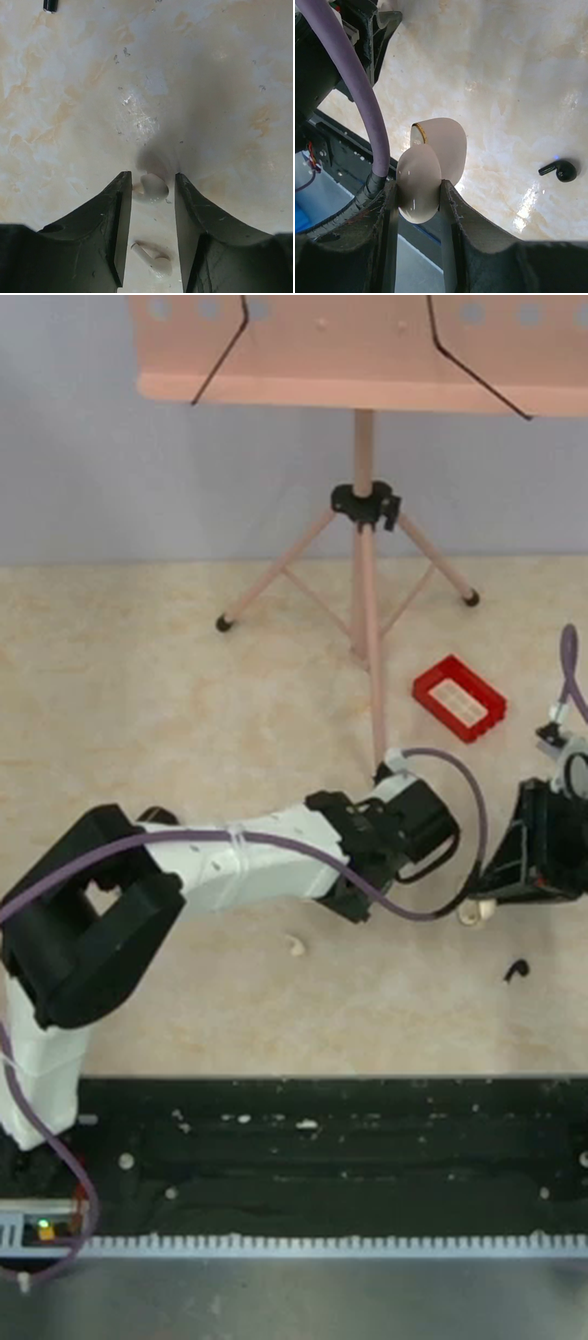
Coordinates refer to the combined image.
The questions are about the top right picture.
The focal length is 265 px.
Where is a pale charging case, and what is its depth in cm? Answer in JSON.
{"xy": [439, 141], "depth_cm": 14.3}
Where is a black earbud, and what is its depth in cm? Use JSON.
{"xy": [563, 170], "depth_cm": 21.0}
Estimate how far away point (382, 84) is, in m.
0.330
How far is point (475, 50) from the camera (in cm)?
22.6
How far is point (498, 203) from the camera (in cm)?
28.3
